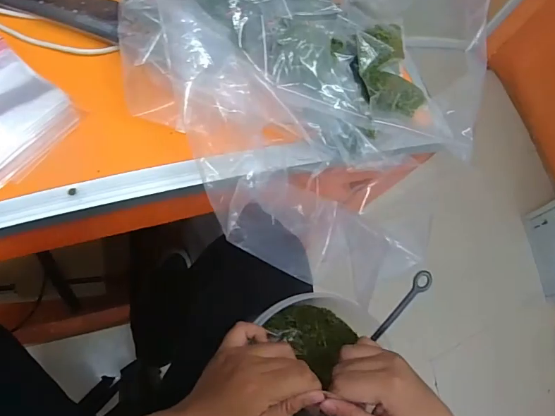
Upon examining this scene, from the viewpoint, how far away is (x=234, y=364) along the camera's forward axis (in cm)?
30.9

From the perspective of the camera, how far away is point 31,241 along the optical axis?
27.1cm

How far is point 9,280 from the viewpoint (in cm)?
62.4

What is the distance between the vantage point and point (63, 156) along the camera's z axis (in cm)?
25.4

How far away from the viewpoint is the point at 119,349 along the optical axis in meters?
1.12

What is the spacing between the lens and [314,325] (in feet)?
1.47

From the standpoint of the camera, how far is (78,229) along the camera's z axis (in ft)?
0.94

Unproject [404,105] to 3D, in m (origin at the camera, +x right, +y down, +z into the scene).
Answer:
(0.102, -0.080, 0.323)

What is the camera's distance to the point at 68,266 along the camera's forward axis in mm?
666

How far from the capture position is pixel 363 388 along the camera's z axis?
0.974 ft
